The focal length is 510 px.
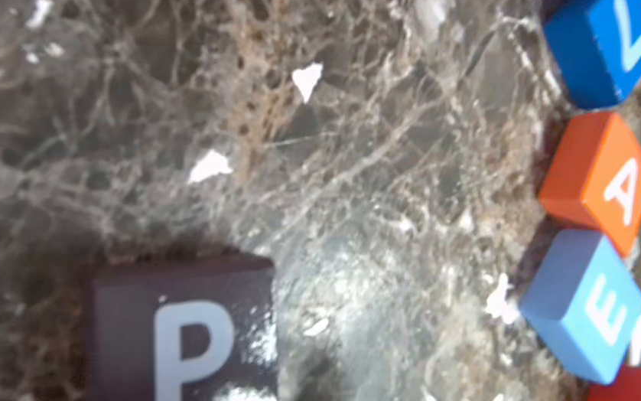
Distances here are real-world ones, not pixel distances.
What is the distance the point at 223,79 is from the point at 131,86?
17 mm

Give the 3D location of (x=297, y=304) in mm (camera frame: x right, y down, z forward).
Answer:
(-4, 21, 110)

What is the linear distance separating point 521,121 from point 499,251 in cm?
3.6

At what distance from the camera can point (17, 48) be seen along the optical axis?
0.281 feet

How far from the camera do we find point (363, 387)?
119 mm

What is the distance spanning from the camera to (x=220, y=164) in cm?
10.2

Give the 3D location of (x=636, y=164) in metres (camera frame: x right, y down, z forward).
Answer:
(0.096, -0.010, 0.149)

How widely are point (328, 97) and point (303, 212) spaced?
0.080 feet

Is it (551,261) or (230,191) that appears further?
(551,261)

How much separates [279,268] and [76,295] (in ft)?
0.122

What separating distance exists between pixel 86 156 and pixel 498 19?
4.34 inches

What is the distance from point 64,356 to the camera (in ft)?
0.294

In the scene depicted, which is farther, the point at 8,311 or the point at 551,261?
the point at 551,261

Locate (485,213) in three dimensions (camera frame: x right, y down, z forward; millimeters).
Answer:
(45, 3, 138)

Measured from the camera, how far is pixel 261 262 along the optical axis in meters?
0.092

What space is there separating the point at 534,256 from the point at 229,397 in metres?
0.101

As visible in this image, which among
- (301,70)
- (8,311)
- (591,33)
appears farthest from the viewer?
(591,33)

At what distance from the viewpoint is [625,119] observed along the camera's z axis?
171 millimetres

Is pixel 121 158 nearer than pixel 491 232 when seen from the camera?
Yes

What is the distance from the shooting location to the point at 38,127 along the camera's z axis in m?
0.087

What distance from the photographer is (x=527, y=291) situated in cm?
14.7

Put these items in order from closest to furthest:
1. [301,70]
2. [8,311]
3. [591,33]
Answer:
[8,311] → [301,70] → [591,33]

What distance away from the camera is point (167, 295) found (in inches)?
3.28
